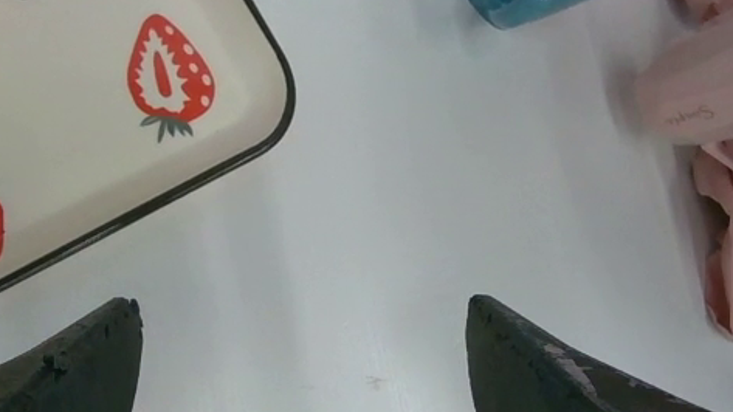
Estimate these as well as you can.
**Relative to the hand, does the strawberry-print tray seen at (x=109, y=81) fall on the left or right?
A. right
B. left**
B.

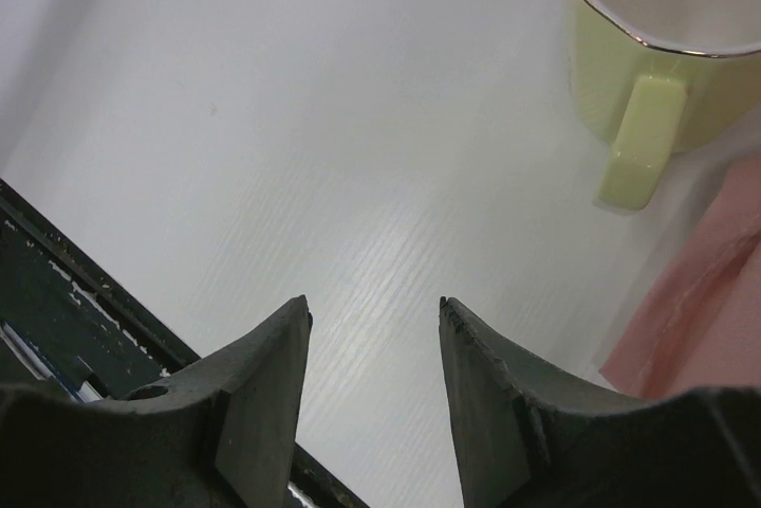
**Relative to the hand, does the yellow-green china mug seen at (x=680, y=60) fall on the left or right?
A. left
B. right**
B.

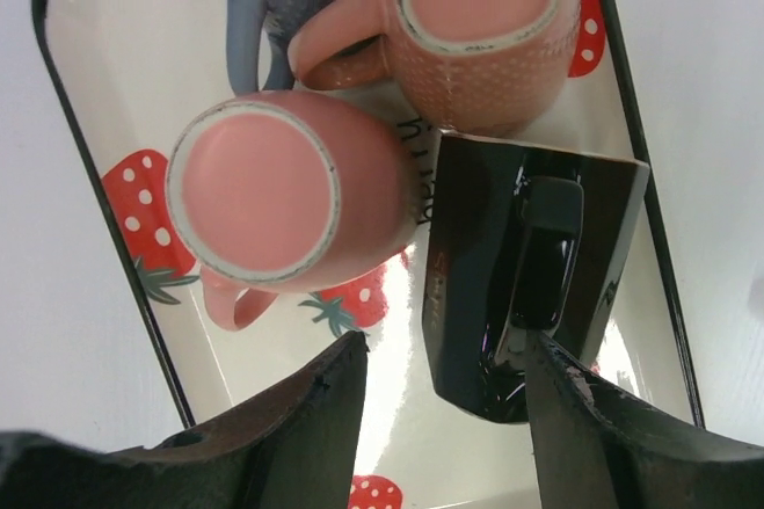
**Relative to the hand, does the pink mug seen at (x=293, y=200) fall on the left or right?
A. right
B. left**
B.

